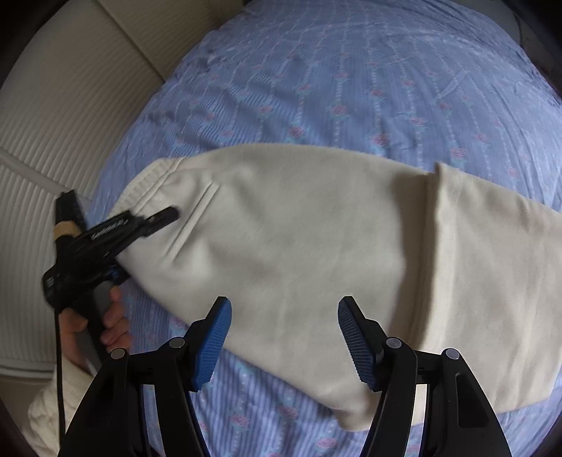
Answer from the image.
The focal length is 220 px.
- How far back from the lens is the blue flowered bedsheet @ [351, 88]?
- ~24.3 centimetres
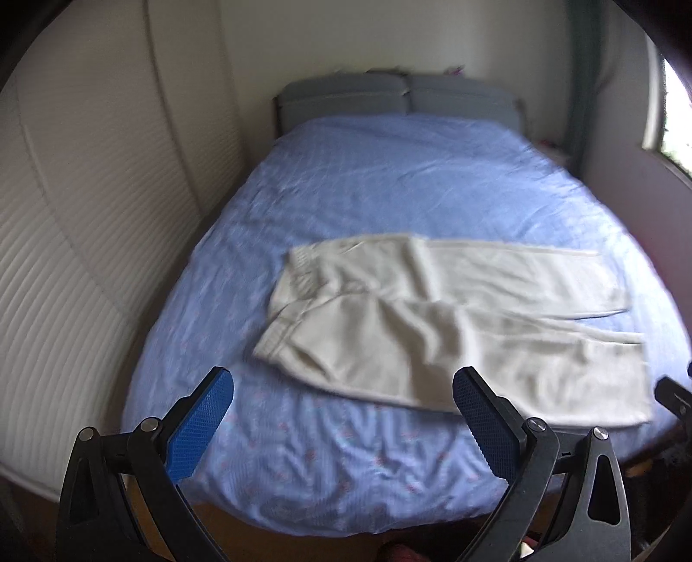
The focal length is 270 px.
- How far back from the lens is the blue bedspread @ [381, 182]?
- ~85.9 centimetres
